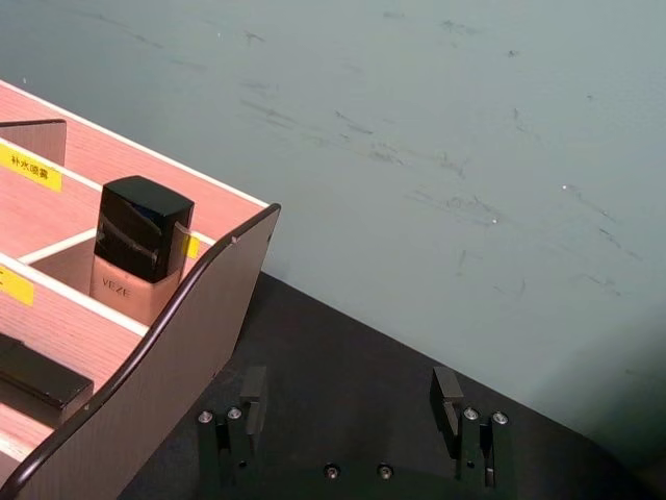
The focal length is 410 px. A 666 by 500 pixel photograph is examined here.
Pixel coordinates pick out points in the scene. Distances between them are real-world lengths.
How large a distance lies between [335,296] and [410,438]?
17.6cm

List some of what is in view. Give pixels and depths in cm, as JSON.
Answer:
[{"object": "black-capped bottle", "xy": [141, 251], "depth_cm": 20.1}]

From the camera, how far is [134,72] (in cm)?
43.7

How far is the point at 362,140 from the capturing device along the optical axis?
39.0 centimetres

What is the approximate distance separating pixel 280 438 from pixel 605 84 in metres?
0.36

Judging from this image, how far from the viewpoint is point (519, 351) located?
416 mm

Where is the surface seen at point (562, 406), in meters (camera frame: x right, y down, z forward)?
(0.241, 0.163, 0.423)

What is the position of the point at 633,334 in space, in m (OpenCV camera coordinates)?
(0.282, 0.079, 0.378)

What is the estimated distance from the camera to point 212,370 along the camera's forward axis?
0.29 meters

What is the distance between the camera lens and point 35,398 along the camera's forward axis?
183 mm

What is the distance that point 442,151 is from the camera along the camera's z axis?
37.3 centimetres

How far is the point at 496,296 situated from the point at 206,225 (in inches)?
11.21

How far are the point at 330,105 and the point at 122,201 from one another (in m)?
0.25

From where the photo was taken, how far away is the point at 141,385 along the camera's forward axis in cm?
17.8

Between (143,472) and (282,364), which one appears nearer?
(143,472)

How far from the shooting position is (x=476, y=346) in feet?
1.41

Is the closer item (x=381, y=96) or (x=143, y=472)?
(x=143, y=472)
